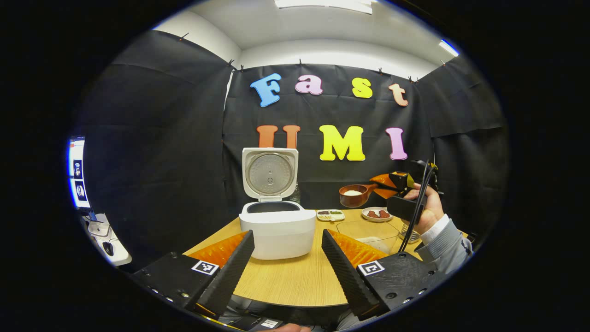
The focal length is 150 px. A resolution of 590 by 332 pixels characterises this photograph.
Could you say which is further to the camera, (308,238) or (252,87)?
(252,87)

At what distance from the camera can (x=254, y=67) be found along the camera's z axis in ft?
3.474

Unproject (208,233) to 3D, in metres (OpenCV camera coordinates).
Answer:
(-0.620, 0.527, 0.818)

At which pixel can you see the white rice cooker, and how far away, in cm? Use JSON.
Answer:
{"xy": [278, 229], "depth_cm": 36.3}

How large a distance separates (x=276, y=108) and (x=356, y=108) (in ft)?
2.024

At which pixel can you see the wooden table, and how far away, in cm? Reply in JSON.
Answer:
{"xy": [295, 276], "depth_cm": 29.9}

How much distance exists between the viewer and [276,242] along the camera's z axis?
1.200 feet

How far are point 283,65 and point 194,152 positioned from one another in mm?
1095

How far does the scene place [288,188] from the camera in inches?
26.38

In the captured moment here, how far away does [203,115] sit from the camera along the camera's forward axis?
82.2 centimetres

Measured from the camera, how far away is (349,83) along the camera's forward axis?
0.958 meters

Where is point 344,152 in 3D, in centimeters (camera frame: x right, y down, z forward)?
(35.0, -12.6, 100.8)

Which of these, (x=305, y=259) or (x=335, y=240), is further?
(x=305, y=259)

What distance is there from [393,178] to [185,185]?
1044 mm

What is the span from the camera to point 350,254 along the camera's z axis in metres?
0.092

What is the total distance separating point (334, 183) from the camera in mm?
1013

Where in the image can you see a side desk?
(119, 253)

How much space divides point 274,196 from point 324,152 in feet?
1.786

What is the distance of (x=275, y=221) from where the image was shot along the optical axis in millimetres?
362

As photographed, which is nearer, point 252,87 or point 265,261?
point 265,261

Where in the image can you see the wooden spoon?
[353,195]
